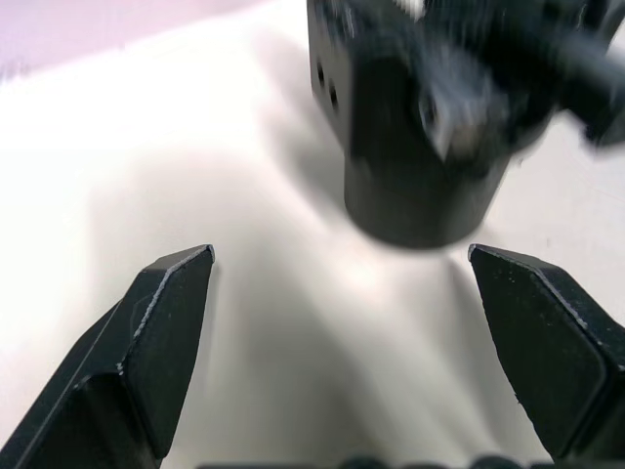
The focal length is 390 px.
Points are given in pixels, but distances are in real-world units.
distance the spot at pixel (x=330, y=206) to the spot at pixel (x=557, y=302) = 7.6 centimeters.
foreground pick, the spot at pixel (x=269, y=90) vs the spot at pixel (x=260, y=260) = The spot at pixel (x=260, y=260).
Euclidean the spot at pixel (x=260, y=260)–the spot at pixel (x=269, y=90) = 9.6 centimeters.
